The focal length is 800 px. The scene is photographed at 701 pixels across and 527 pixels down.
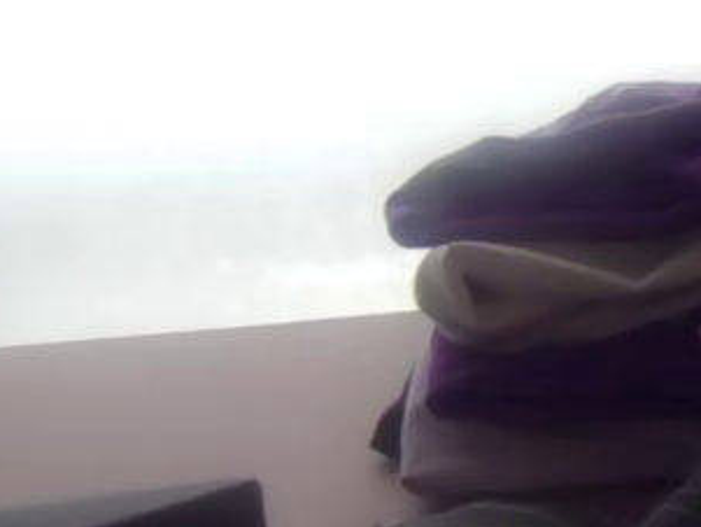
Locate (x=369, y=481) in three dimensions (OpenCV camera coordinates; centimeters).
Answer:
(0.7, 10.3, 37.0)

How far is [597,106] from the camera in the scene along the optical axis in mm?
386

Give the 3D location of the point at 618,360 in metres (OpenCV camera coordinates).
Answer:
(0.106, 0.039, 0.306)

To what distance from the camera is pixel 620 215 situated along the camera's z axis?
0.984 ft

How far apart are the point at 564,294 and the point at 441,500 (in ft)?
0.361

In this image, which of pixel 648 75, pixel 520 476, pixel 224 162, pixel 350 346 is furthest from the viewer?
pixel 224 162

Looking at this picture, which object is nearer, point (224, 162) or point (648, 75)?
point (648, 75)

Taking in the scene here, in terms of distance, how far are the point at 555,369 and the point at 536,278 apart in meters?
0.043

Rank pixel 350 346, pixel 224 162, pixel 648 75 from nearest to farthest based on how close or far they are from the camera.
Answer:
1. pixel 350 346
2. pixel 648 75
3. pixel 224 162

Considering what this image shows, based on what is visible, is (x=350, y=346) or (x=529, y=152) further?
(x=350, y=346)

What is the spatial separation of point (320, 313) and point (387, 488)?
1.178ft

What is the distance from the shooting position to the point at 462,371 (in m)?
0.321

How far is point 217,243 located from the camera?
72.0 cm

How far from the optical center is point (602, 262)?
0.967 ft

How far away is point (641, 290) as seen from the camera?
28.4 cm

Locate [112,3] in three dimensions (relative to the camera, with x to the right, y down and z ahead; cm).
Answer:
(-22.2, -23.1, 67.8)

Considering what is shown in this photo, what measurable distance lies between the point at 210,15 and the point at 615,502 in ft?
1.727

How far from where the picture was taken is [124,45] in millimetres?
686

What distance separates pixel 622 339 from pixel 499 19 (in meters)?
0.381

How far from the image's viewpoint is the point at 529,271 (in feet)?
0.962

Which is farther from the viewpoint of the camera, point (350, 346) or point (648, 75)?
point (648, 75)

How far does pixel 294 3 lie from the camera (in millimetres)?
644

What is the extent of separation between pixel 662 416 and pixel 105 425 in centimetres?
33.7
